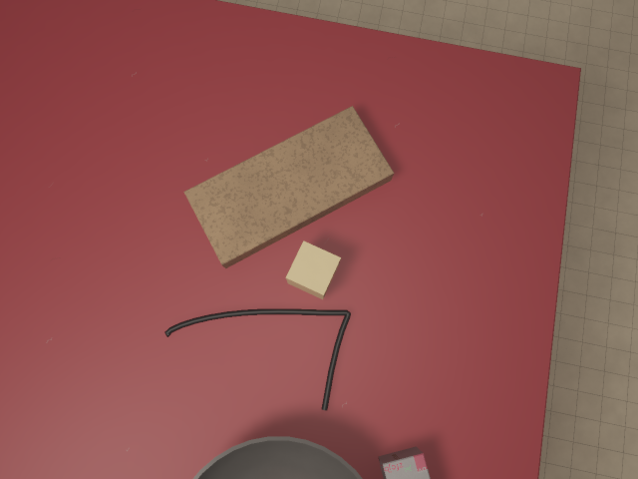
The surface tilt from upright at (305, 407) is 90°.
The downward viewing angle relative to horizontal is 77°.
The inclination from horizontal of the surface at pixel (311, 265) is 0°.
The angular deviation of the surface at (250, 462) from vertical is 48°.
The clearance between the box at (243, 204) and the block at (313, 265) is 0.019 metres.
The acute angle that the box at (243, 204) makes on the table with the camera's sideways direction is 29°.
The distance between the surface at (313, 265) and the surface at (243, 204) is 0.089 metres.
